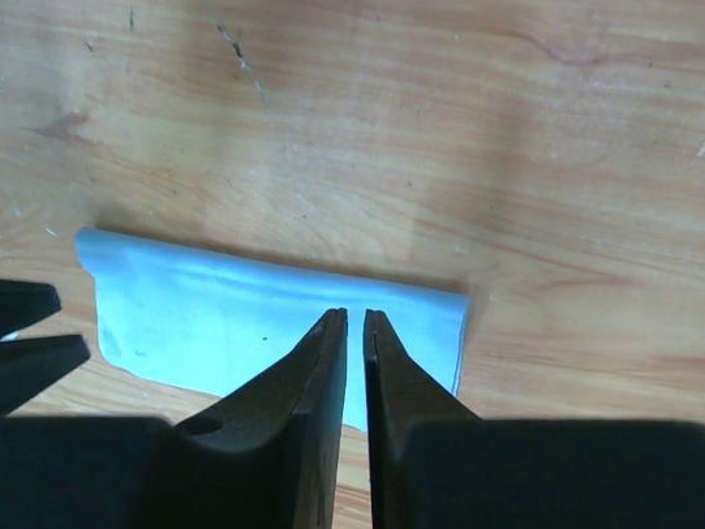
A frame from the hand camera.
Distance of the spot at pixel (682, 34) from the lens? About 0.135m.
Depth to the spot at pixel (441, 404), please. About 0.083m.
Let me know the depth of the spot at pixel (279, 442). About 0.068m.
